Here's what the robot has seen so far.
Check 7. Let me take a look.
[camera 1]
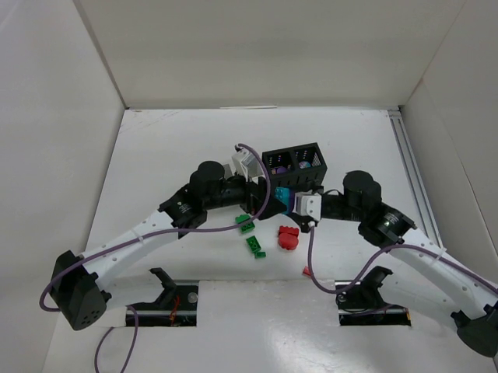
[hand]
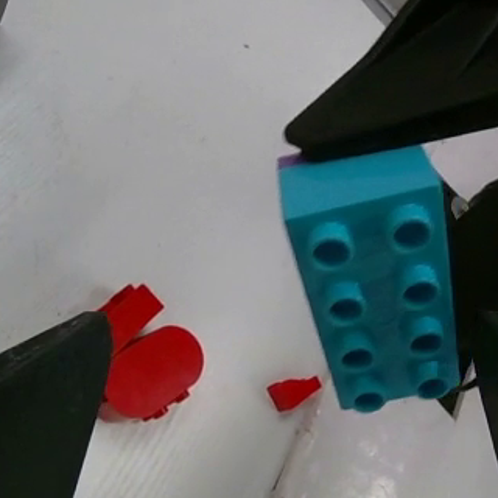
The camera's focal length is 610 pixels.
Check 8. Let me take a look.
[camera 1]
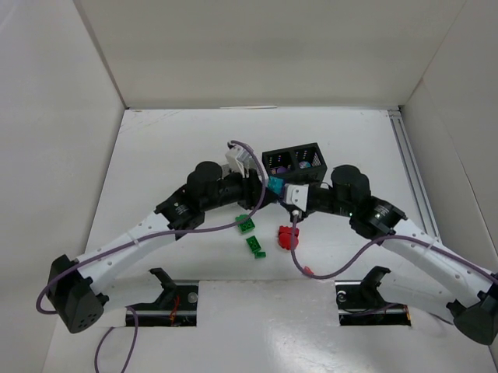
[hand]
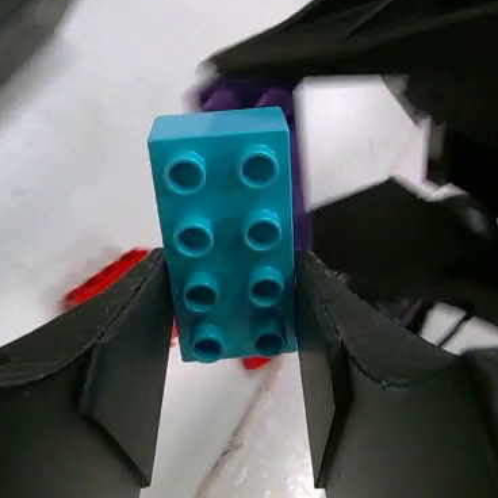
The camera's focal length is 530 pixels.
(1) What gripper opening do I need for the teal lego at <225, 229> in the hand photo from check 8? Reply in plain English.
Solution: Somewhere near 1.3 inches.
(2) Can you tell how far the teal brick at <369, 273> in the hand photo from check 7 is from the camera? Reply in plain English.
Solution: I'd say 4.9 inches.
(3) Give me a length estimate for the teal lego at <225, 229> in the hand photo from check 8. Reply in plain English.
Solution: around 2.6 inches
